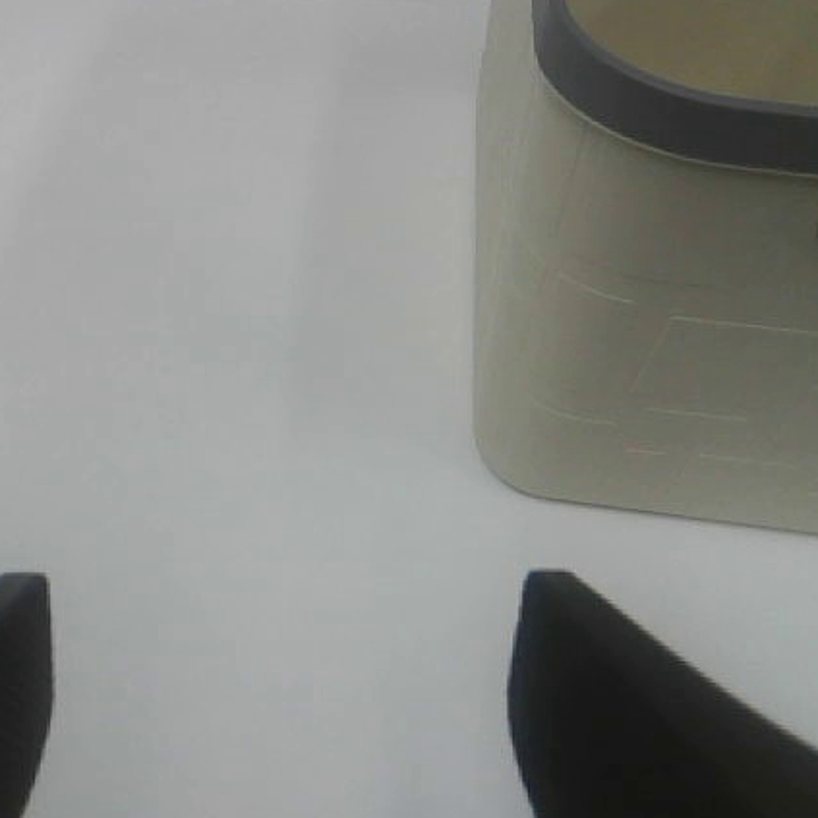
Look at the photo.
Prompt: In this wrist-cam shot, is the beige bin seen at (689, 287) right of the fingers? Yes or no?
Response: Yes.

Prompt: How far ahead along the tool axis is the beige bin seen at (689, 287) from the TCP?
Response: 20.4 cm.

